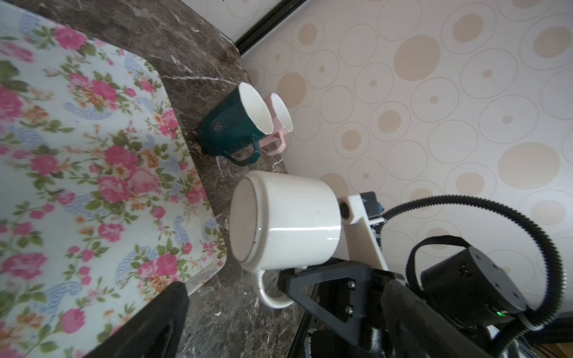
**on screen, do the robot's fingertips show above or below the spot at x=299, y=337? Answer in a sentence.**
The robot's fingertips appear above the spot at x=299, y=337 in the photo.

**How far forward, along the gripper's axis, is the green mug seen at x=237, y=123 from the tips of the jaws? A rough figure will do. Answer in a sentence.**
In the pointing direction, the distance still to close between the jaws and the green mug seen at x=237, y=123 is 9 inches.

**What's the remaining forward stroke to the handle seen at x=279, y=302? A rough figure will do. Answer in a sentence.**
Moving straight along its axis, the tool tip reaches the level of the handle seen at x=279, y=302 after 2 inches.

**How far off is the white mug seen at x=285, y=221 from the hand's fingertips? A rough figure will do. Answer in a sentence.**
The gap from the gripper tips to the white mug seen at x=285, y=221 is around 3 inches.

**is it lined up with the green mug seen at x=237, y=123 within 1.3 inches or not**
no

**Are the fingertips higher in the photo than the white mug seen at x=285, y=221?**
No.

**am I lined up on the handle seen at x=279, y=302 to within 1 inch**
no

